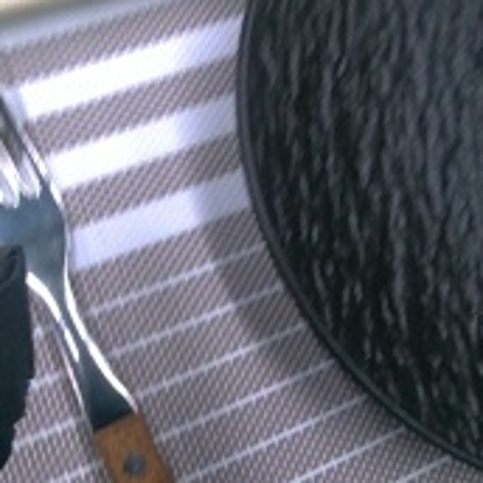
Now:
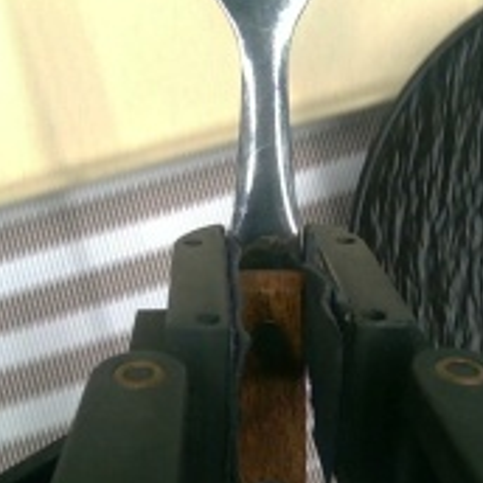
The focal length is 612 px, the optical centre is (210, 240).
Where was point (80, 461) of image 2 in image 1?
on the gripper
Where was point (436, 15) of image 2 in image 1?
out of view
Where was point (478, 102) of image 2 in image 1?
out of view
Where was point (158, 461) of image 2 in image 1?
on the gripper
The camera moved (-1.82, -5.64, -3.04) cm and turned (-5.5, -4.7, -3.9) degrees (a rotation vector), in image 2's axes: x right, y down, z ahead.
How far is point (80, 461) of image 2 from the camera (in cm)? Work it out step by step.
Match in image 1: it moves with the camera, so can't triangulate
Depth by eye ~ 5.8 cm
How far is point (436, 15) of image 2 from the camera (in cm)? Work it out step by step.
Match in image 1: out of view, so can't triangulate
Depth by eye ~ 21.2 cm
